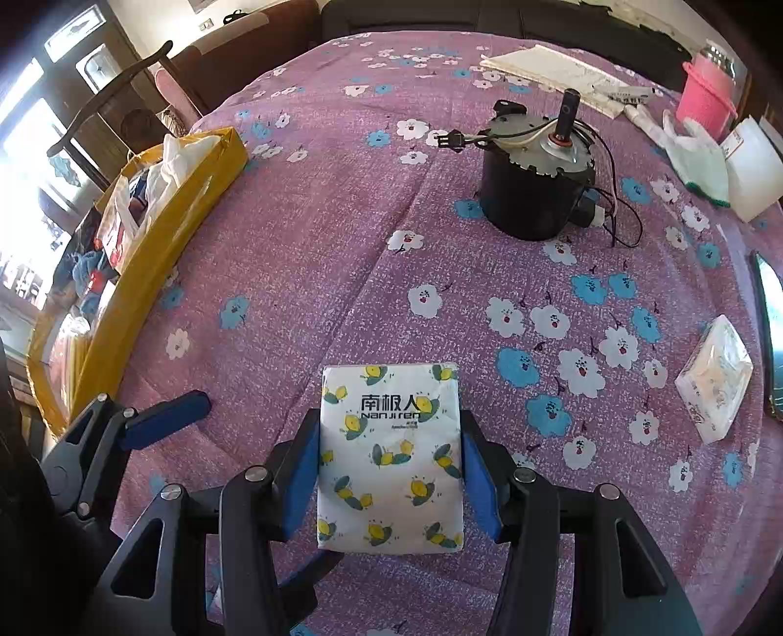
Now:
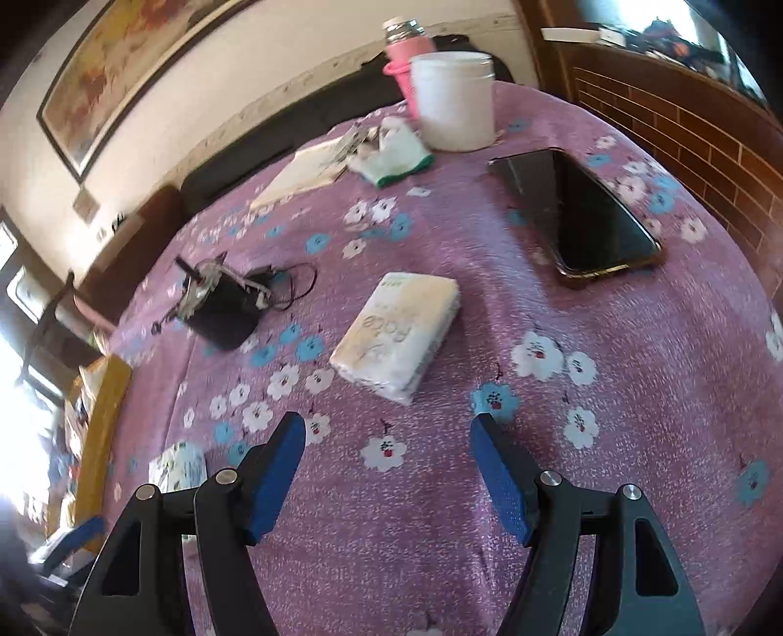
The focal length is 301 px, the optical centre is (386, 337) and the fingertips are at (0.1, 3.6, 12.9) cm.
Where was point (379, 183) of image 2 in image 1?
[689, 184]
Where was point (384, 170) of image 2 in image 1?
[692, 174]
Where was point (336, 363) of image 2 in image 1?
[697, 382]
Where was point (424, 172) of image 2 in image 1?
[717, 209]
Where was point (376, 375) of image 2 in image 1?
[715, 417]
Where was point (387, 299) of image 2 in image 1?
[730, 350]
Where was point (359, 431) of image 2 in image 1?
[675, 449]
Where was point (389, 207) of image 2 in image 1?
[703, 225]
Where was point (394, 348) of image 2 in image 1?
[729, 402]
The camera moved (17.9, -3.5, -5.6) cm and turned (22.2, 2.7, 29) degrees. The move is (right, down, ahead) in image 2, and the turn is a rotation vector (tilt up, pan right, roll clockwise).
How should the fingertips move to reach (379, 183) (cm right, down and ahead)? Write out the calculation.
Match in image 1: (689, 184)
Lens distortion: too large to triangulate
Estimated depth ≈ 25.9 cm
Right of the camera ≈ -0.6 cm
Down from the camera ≈ -14.7 cm
From the fingertips = (right, down, depth) - fingertips = (-0.6, -14.7, 25.9) - (0.1, 3.6, 12.9) = (-0.7, -18.3, 13.0) cm
Between the fingers? no
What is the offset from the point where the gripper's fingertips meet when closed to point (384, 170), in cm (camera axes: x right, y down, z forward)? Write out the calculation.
Match in image 1: (692, 174)
Lens distortion: too large to triangulate
Estimated depth ≈ 26.4 cm
Right of the camera ≈ -0.2 cm
Down from the camera ≈ -16.5 cm
From the fingertips = (right, down, depth) - fingertips = (-0.2, -16.5, 26.4) - (0.1, 3.6, 12.9) = (-0.3, -20.1, 13.5) cm
Between the fingers? no
